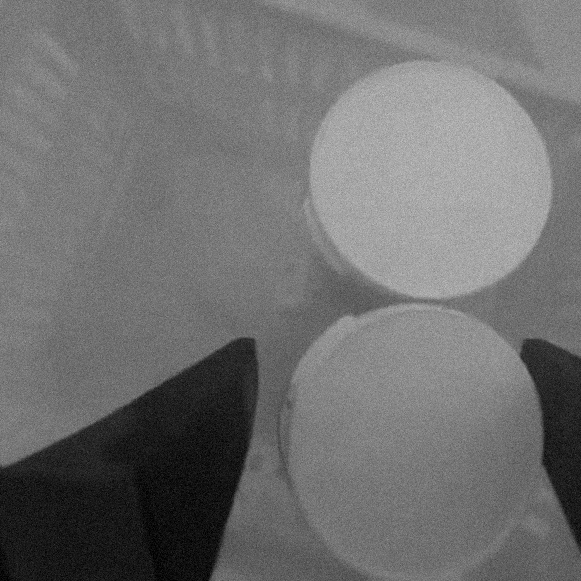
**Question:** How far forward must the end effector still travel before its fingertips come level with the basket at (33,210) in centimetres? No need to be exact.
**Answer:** 3

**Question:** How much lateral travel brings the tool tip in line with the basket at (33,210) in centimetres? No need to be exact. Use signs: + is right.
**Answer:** -9

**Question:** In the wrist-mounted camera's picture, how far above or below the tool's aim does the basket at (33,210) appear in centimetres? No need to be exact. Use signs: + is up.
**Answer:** 3

